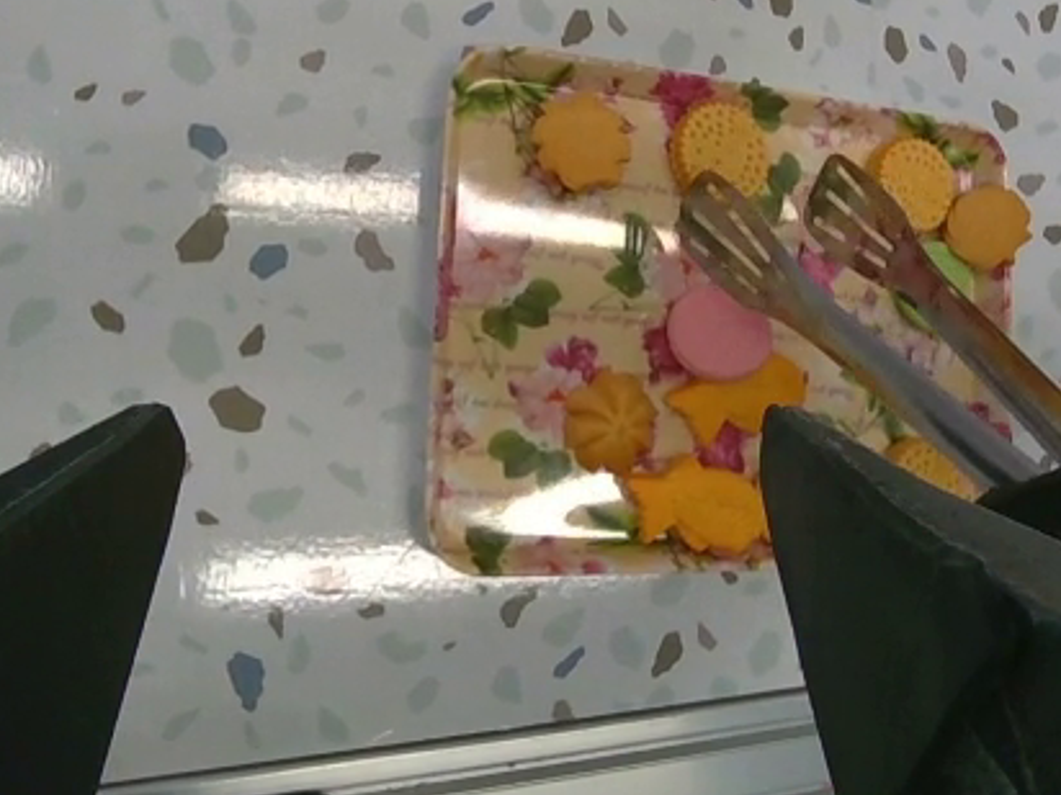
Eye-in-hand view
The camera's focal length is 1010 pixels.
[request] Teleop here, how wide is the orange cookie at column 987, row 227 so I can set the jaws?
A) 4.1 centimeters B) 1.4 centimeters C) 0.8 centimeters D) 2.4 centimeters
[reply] A) 4.1 centimeters
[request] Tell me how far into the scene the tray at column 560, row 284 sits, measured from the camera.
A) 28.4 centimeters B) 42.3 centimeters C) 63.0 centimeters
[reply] B) 42.3 centimeters
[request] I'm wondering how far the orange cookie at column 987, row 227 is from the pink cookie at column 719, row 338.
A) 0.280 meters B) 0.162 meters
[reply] B) 0.162 meters
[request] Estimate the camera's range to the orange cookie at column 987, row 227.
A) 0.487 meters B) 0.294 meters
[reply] A) 0.487 meters
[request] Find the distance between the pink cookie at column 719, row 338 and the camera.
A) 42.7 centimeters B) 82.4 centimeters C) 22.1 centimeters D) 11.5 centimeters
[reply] A) 42.7 centimeters
